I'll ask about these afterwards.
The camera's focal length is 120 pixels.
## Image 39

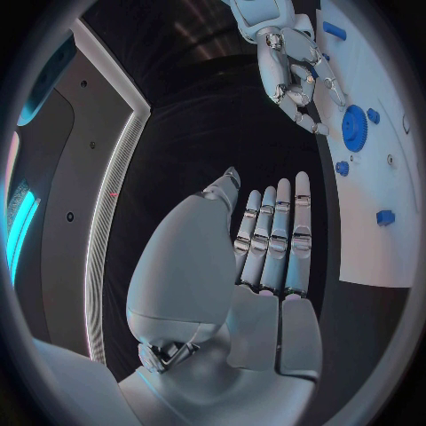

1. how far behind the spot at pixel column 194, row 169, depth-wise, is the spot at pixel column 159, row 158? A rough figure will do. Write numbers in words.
Six inches.
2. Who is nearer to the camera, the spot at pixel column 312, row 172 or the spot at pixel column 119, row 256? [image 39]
The spot at pixel column 312, row 172.
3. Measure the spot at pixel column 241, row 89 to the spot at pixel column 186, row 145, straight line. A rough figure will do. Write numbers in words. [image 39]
Twenty-six inches.
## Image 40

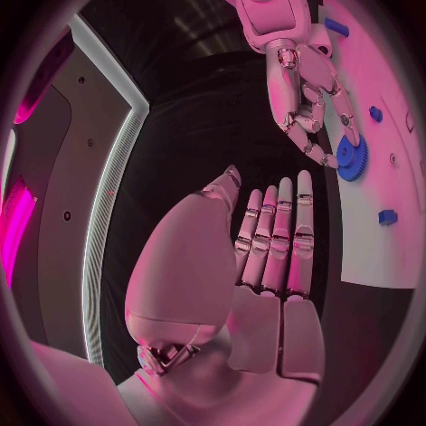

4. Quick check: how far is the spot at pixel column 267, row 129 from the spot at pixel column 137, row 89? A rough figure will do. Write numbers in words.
Sixty-six inches.
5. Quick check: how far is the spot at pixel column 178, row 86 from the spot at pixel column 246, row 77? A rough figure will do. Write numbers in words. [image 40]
Thirty-one inches.
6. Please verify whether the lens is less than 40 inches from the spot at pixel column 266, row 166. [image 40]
Yes.
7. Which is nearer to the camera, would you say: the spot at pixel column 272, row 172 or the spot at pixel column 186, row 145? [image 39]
The spot at pixel column 272, row 172.
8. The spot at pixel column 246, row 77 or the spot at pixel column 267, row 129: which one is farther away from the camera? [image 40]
The spot at pixel column 246, row 77.
